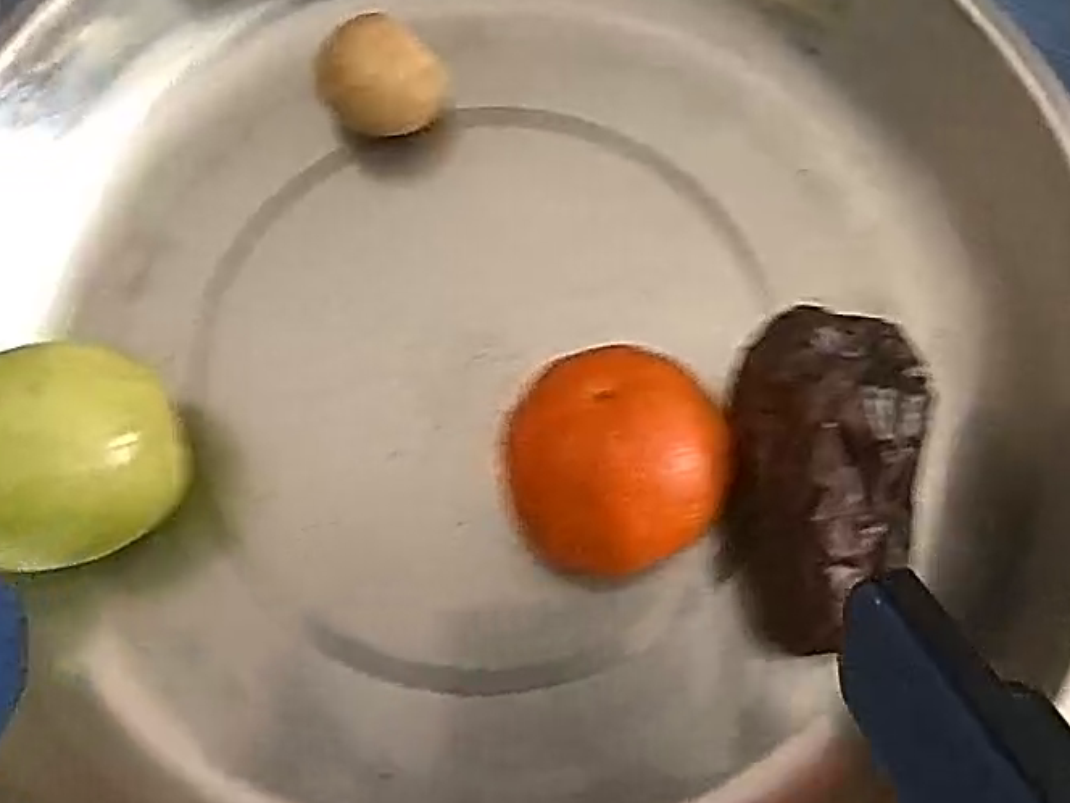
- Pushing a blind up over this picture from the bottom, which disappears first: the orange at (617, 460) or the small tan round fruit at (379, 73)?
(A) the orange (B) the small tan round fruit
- A
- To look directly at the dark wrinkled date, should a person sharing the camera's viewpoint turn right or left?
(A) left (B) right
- B
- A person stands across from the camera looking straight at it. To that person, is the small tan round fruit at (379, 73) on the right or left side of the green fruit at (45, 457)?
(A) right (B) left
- B
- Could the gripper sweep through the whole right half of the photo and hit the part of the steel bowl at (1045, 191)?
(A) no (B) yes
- B
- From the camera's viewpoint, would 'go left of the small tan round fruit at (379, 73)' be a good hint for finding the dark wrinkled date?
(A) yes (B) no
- B
